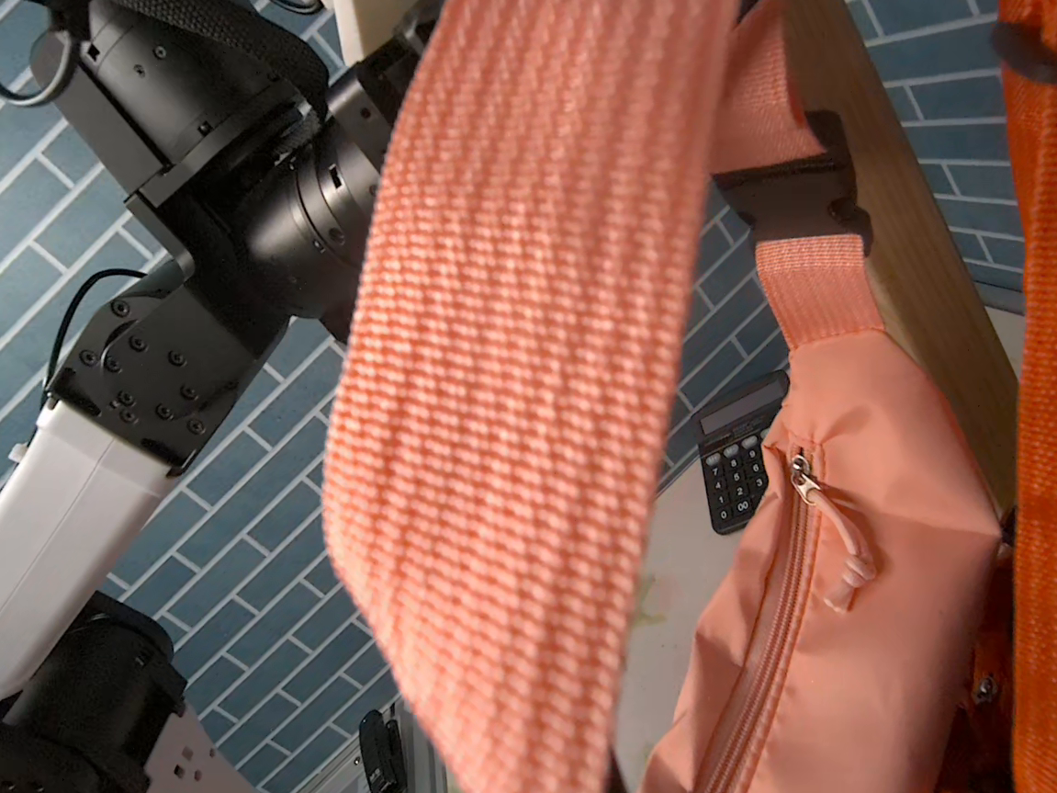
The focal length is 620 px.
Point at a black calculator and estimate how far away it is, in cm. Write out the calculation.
Location: (732, 423)
Edge pixels: (715, 530), (744, 388)
Size in the image = sqrt((744 - 715)^2 + (530 - 388)^2) = 145 px
Physical size: about 14.6 cm
Depth = focal length * physical size / size in the image = 620 * 14.6 / 145 = 62.4 cm
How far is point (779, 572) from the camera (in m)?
0.182
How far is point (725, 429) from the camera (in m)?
0.660
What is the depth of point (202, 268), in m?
0.203
